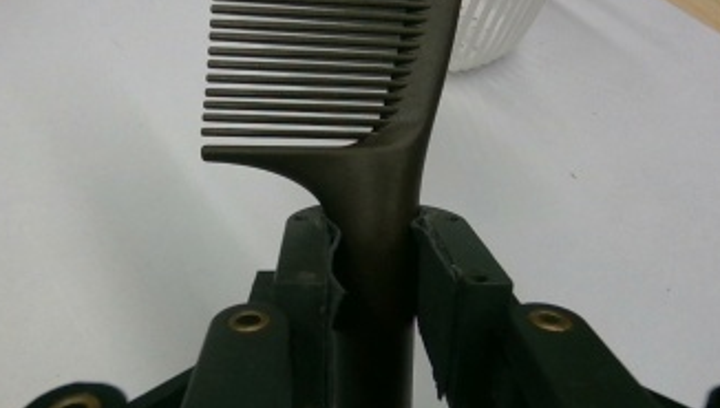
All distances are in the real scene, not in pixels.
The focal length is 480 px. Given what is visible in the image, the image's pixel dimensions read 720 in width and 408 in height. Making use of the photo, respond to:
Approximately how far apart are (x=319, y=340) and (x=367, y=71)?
0.174ft

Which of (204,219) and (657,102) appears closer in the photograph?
(204,219)

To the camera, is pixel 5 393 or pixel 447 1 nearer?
pixel 447 1

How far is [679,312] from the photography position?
20.9 cm

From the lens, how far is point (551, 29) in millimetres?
291

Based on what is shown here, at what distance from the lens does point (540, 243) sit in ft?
0.71

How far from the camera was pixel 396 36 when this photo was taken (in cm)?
9.5

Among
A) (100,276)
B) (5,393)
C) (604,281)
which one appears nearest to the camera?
(5,393)

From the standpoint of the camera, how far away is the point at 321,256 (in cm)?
8.1

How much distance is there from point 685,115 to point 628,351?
146 millimetres

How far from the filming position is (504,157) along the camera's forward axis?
0.24 metres

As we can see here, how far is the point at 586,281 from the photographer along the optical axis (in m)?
0.21

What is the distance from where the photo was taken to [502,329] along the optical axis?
2.88 inches

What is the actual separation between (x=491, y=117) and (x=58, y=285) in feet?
0.69

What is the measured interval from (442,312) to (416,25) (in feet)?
0.18

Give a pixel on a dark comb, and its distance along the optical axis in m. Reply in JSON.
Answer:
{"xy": [341, 76], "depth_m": 0.096}

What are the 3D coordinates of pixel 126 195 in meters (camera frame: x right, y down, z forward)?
(-0.101, -0.004, 0.202)

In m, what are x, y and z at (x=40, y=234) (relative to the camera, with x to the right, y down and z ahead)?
(-0.130, 0.013, 0.187)

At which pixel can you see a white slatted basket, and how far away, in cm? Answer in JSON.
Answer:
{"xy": [509, 5], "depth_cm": 22.9}
